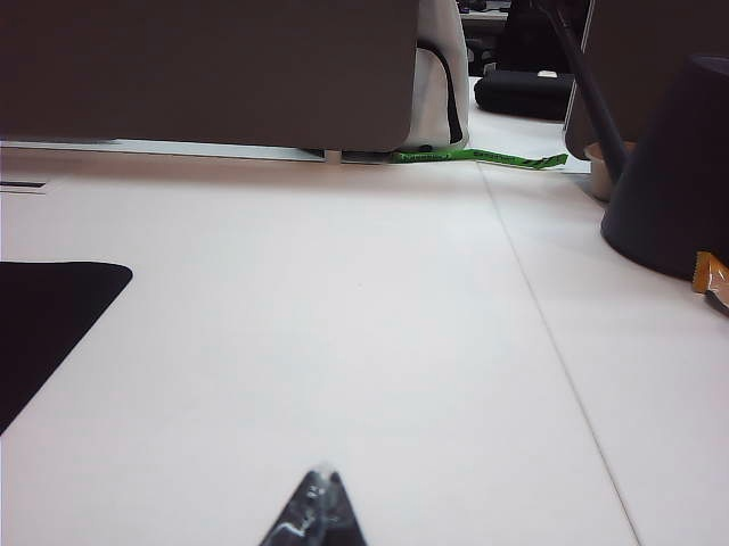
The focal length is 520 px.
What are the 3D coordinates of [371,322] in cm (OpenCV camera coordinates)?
(0.1, 3.9, 39.4)

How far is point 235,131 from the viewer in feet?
2.24

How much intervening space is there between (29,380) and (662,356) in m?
0.42

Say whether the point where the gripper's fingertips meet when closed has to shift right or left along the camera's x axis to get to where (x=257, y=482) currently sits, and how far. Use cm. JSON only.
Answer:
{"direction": "left", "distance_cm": 4.9}

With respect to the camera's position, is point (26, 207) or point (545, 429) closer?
point (545, 429)

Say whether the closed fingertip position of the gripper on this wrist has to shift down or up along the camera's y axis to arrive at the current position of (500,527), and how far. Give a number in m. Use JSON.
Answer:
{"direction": "down", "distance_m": 0.086}

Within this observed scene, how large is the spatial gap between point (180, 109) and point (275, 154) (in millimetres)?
133

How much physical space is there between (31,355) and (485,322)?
1.041 feet

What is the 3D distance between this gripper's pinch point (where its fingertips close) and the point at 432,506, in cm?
18.7

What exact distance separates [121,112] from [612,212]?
1.985 ft

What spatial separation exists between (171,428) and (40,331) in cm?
14.3

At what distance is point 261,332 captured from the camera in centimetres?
37.7

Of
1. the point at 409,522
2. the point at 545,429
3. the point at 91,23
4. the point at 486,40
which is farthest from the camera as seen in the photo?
the point at 486,40

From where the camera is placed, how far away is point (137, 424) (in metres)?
0.30

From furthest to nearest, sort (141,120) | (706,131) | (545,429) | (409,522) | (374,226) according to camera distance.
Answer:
(141,120), (374,226), (706,131), (545,429), (409,522)

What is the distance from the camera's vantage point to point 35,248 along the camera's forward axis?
1.546 feet

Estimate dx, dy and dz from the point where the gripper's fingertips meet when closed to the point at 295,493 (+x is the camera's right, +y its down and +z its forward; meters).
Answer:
(-0.028, 0.072, 0.159)

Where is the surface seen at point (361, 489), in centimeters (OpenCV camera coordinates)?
(-0.5, 11.2, 26.6)

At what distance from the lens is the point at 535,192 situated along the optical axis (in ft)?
2.12

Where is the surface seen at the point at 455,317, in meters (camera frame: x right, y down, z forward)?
(0.065, 0.036, 0.403)

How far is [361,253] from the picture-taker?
489mm

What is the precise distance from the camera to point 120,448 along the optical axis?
0.28m

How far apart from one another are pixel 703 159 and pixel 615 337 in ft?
0.60

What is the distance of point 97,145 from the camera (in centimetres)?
73.7

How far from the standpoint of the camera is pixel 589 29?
0.62 meters

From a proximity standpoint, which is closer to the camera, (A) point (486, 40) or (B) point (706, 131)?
(B) point (706, 131)
